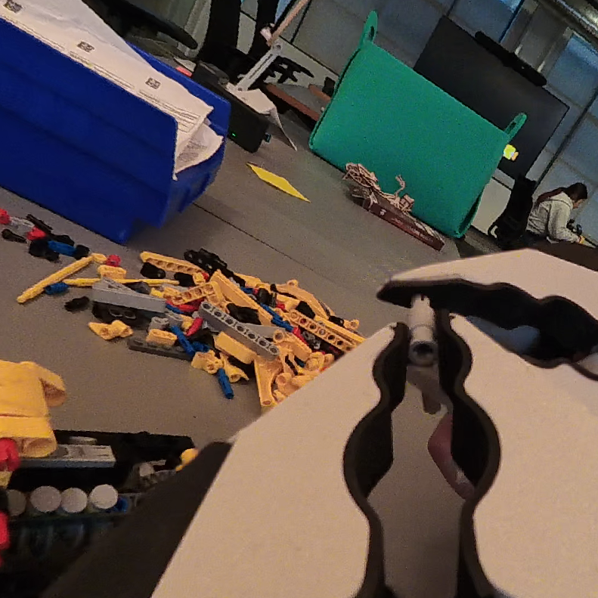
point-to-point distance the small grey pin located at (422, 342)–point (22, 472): 0.133 meters
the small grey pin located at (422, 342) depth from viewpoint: 0.129 meters
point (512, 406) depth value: 0.096 meters
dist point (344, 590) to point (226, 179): 0.783 meters
